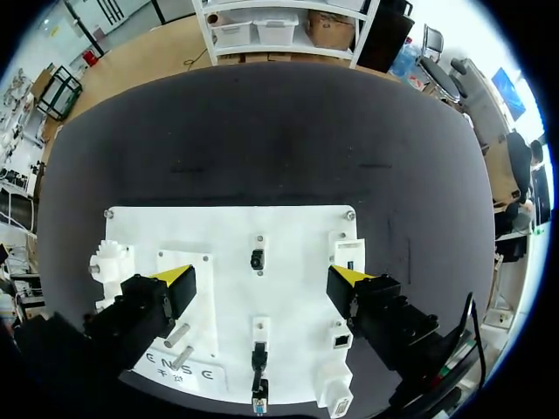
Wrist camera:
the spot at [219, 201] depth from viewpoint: 7.1 in.
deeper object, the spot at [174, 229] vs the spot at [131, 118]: The spot at [131, 118].
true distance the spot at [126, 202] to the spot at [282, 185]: 7.6 in.
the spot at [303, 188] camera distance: 7.2 in.
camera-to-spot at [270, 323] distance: 5.9 in.
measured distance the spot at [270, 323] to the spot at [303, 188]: 5.4 in.
